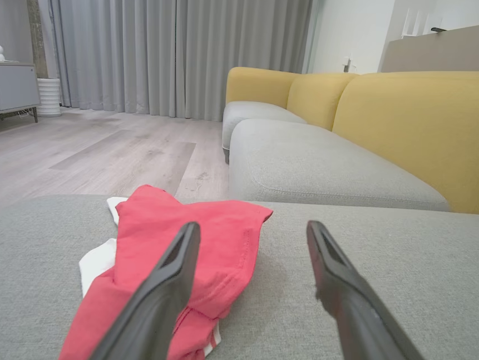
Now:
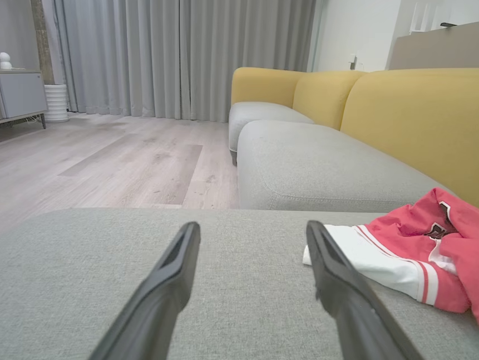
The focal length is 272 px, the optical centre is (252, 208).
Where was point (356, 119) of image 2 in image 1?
[347, 120]
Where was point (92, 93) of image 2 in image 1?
[85, 89]
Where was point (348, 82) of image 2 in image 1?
[341, 84]
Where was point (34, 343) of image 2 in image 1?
[12, 312]
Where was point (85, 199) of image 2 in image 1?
[75, 193]
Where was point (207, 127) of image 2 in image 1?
[201, 125]
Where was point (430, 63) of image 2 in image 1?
[421, 67]
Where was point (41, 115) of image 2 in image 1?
[33, 108]
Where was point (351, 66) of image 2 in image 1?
[345, 68]
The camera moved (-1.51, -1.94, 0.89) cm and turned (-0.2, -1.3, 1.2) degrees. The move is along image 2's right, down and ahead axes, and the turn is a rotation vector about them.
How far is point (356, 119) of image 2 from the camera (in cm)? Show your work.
Match in image 1: (347, 120)
Lens distortion: small
With the camera's turn undone = (347, 120) rotated by (0.2, 1.3, -1.2) degrees = (352, 116)
Disparity in x = 352 − 356 = -4 px, too small to triangulate
Depth ≈ 144.6 cm
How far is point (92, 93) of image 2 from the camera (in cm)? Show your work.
Match in image 1: (85, 89)
Lens distortion: small
With the camera's turn undone = (85, 89) rotated by (0.2, 1.3, -1.2) degrees = (91, 93)
Disparity in x = 91 − 92 = -1 px, too small to triangulate
Depth ≈ 329.9 cm
